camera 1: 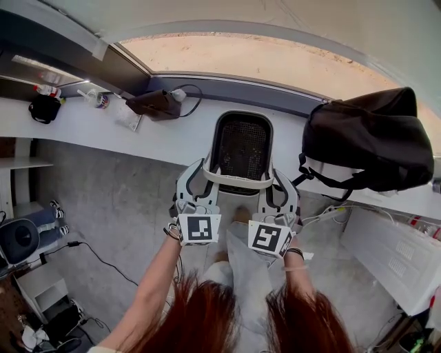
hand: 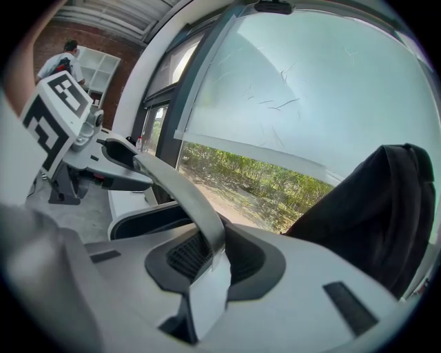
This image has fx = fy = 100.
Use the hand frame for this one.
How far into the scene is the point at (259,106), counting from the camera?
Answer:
Roughly 13.6 inches.
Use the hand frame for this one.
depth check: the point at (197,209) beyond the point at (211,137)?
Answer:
No.
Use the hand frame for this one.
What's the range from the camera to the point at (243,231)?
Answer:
Roughly 3.2 inches.
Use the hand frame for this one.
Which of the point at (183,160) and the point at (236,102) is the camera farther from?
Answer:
The point at (183,160).
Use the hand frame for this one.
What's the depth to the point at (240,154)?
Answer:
Roughly 15.5 inches.
